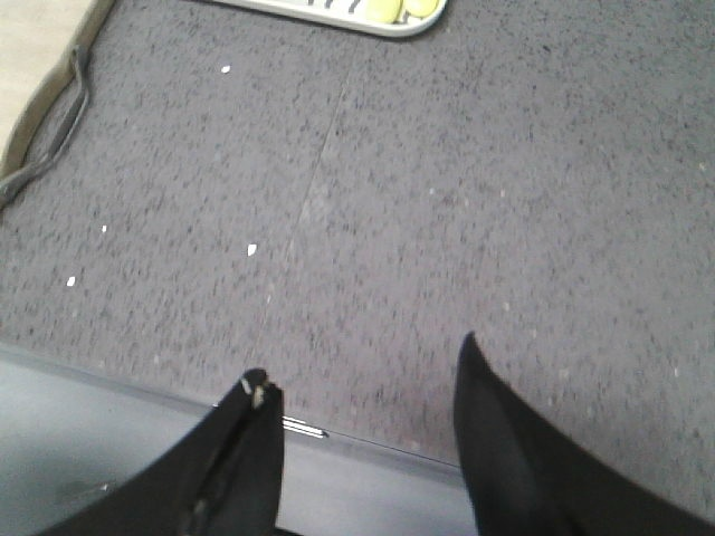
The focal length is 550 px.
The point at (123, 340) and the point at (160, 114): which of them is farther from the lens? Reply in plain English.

For the point at (123, 340) versus the point at (160, 114), the deeper object is the point at (160, 114).

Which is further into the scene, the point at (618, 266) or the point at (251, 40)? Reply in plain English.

Out of the point at (618, 266) and the point at (251, 40), the one further from the camera is the point at (251, 40).

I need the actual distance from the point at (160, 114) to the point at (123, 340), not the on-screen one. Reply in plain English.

In the real scene, the point at (160, 114) and the point at (123, 340) are separated by 0.146 metres, point to point.

